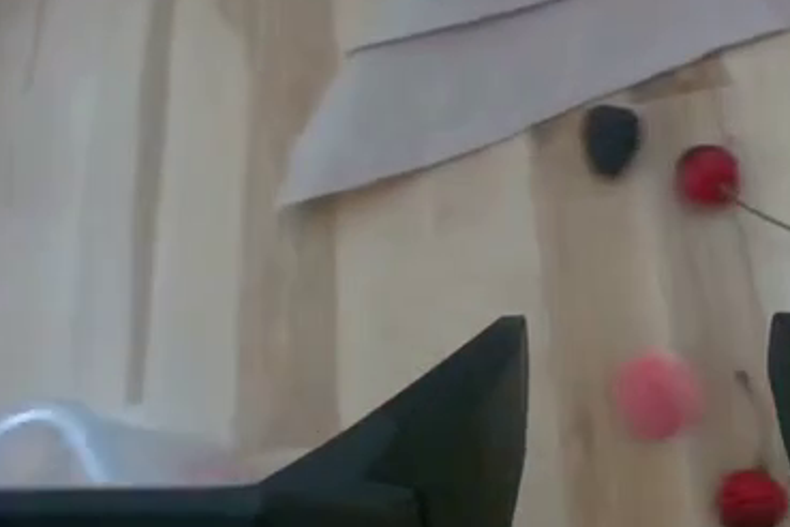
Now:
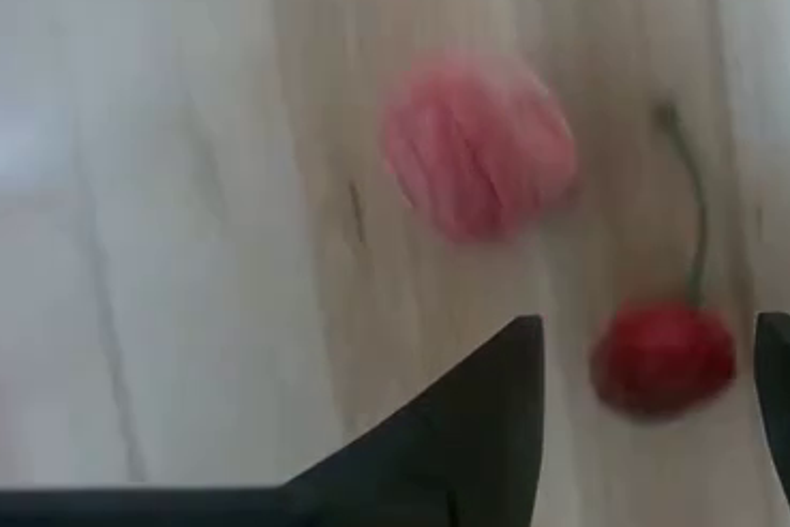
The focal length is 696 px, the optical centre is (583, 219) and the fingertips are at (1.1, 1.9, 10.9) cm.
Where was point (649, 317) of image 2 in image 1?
[739, 480]
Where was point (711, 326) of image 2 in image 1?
[772, 484]
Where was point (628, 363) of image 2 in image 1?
[732, 497]
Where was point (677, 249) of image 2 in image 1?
[750, 441]
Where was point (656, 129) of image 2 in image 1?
[736, 381]
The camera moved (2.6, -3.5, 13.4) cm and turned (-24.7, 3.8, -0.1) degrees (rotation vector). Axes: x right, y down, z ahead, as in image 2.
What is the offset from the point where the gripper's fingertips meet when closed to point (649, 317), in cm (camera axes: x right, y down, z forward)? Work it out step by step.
Same point in image 1: (739, 480)
Lens distortion: small
Without the rotation = (739, 480) rotated by (24.7, -3.8, 0.1) degrees = (682, 168)
Disparity in y = 168 − 317 = -149 px
Pixels from centre = 168 − 219 = -51 px
Depth = (focal length × move down − pixels from centre × move ahead) ÷ disparity = (696 × (-3.5) − (-51) × 13.4) ÷ (-149) = (-2436 − (-683.4)) ÷ (-149) = -1752.6 ÷ (-149) = 11.8 cm
Right of the camera = (x − centre x) × depth ÷ focal length = (649 − 583) × 11.8 ÷ 696 = 1.1 cm
Down from the camera = (y − centre y) × depth ÷ focal length = (317 − 219) × 11.8 ÷ 696 = 1.7 cm
From the fingertips = (right, down, depth) − fingertips = (1.1, 1.7, 11.8) − (1.1, 1.9, 10.9) = (0.0, -0.2, 0.9) cm
Between the fingers? maybe
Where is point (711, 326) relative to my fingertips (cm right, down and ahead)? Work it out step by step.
Same point in image 1: (772, 484)
Lens distortion: small
Without the rotation = (772, 484) rotated by (24.7, -3.8, 0.1) degrees = (712, 171)
Disparity in y = 171 − 326 = -155 px
Pixels from centre = 171 − 219 = -48 px
Depth = (focal length × move down − pixels from centre × move ahead) ÷ disparity = (696 × (-3.5) − (-48) × 13.4) ÷ (-155) = (-2436 − (-643.2)) ÷ (-155) = -1792.8 ÷ (-155) = 11.6 cm
Right of the camera = (x − centre x) × depth ÷ focal length = (711 − 583) × 11.6 ÷ 696 = 2.1 cm
Down from the camera = (y − centre y) × depth ÷ focal length = (326 − 219) × 11.6 ÷ 696 = 1.8 cm
From the fingertips = (right, down, depth) − fingertips = (2.1, 1.8, 11.6) − (1.1, 1.9, 10.9) = (1.0, -0.1, 0.7) cm
Between the fingers? maybe
